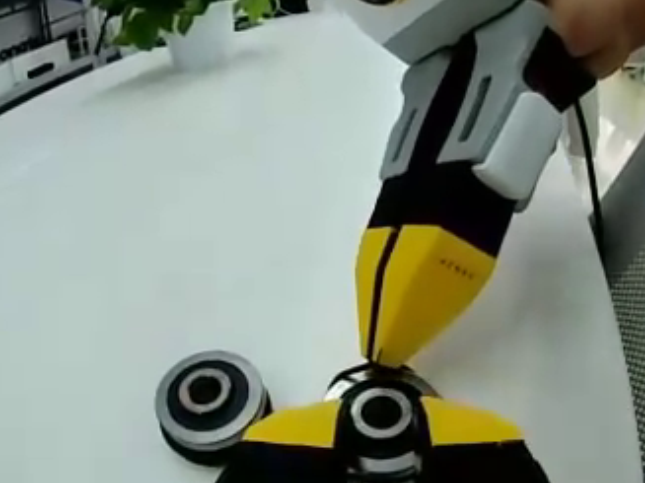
For the log: distance between the spot at (46,144) and the spot at (271,64)? [mm] Just the number.
406
How far is the spot at (206,79) located from the spot at (75,10)? [mm] Just the number.
2494
Which is nearest the camera out of the spot at (46,144) and the spot at (576,314)?
spot at (576,314)
Is the spot at (75,10) nearer the camera than the spot at (154,26), or is it the reverse?
spot at (154,26)
Please report the distance between the lens and the spot at (206,79). [mm] Just the number.
644
How far into the scene is the spot at (271,64), counting from the camera? [mm] Just the number.
689
depth from camera for the spot at (66,71)
[mm] Just the number.
1893
